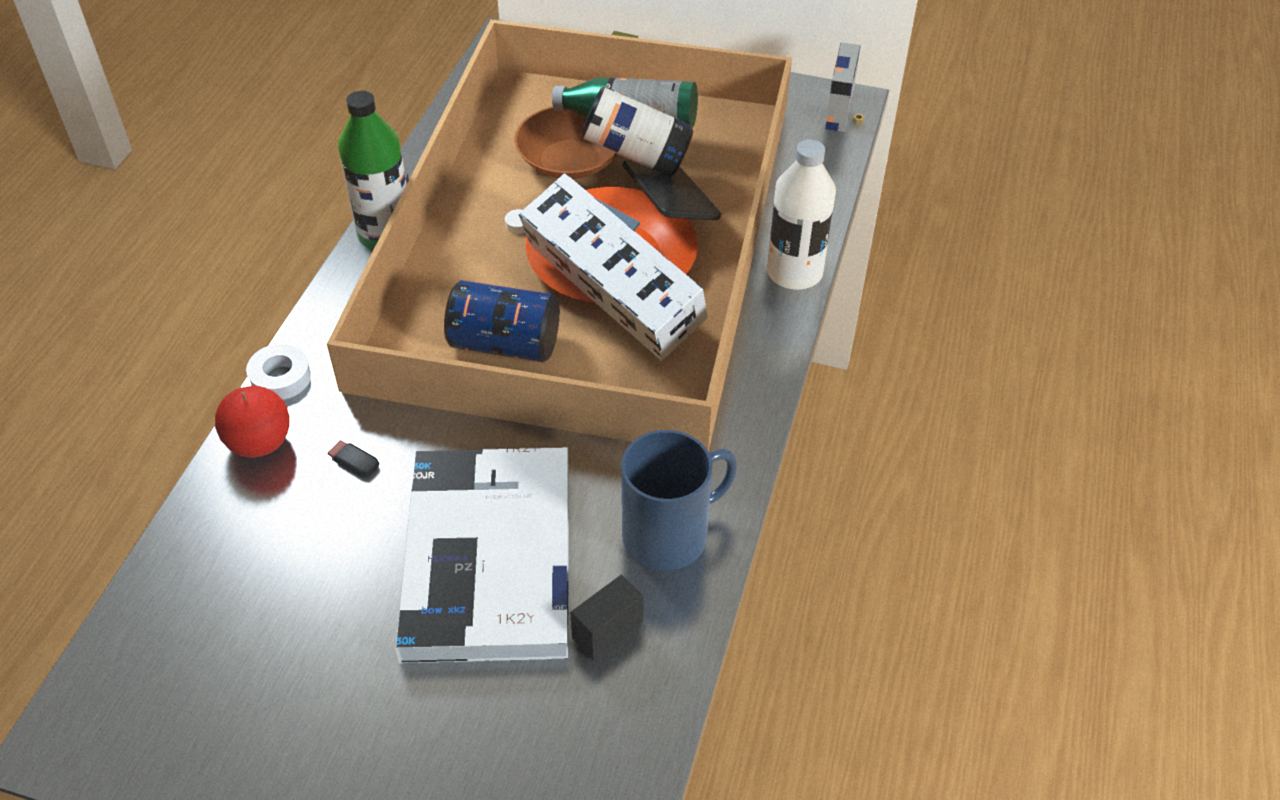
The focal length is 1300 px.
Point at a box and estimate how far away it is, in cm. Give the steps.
Pixel: (614, 266)
Edge pixels: (537, 197), (690, 332)
Apparent size = √((690 − 537)² + (332 − 197)²) = 204 px
Physical size ≈ 22.6 cm
Distance = focal length × physical size / apparent size = 1300 × 22.6 / 204 = 144.0 cm
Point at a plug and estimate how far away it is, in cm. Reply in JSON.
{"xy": [354, 458], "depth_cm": 131.2}
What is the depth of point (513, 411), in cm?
134.5
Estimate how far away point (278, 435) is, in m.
1.298
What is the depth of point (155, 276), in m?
2.395
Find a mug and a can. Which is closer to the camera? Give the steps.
Mug: pixel (669, 476), depth ≈ 125.7 cm
Can: pixel (637, 131), depth ≈ 152.2 cm
Depths: 125.7 < 152.2
Closer to the camera: mug
